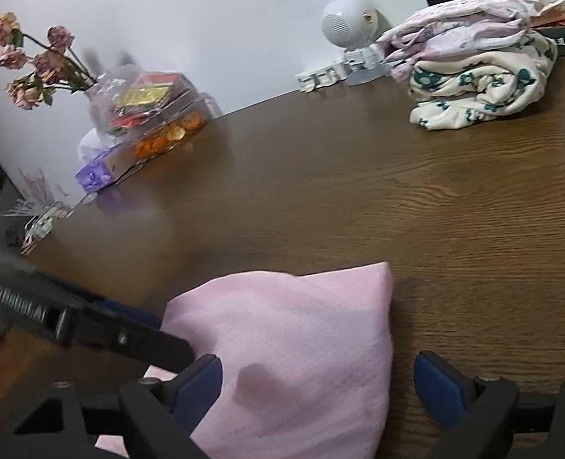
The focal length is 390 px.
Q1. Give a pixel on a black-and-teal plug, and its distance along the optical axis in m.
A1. I don't see any black-and-teal plug in this image.

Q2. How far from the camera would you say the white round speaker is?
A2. 0.507 m.

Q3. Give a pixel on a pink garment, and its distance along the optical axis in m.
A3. (298,356), 0.163 m

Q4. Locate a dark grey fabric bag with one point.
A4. I can't spot any dark grey fabric bag.

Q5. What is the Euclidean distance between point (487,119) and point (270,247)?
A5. 0.208 m.

